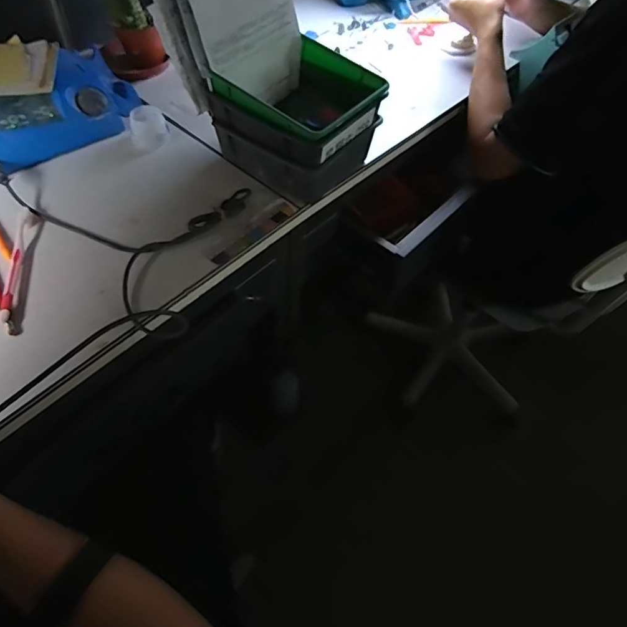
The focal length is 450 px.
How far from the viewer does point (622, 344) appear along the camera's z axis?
6.448 feet

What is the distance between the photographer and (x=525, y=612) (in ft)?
3.690

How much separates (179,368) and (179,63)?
14.95 inches

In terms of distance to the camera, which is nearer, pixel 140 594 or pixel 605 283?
pixel 140 594

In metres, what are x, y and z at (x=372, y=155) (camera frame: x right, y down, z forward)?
(0.085, -0.231, 0.648)

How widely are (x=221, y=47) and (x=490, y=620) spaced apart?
1.356 m

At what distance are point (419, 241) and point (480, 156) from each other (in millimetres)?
180

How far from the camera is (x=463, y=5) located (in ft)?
2.415

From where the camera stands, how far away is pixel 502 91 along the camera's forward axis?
72.1 cm

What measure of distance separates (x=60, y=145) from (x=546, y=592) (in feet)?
4.534

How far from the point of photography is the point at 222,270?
0.527 meters

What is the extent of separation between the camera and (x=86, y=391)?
0.496m

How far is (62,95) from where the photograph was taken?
1.918ft

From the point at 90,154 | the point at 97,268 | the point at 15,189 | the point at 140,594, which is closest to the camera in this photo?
the point at 140,594

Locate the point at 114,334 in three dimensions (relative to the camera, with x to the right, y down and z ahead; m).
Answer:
(-0.205, 0.020, 0.458)

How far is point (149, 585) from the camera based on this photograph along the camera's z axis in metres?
0.395

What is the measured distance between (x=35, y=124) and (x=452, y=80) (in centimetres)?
70.5

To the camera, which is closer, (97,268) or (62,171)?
(97,268)

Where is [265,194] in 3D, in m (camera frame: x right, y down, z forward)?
(-0.064, -0.159, 0.585)

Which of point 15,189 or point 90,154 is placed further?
point 90,154

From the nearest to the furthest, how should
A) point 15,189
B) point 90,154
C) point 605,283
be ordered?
point 15,189 → point 90,154 → point 605,283

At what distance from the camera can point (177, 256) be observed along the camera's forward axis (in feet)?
1.707

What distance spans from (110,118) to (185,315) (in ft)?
1.066
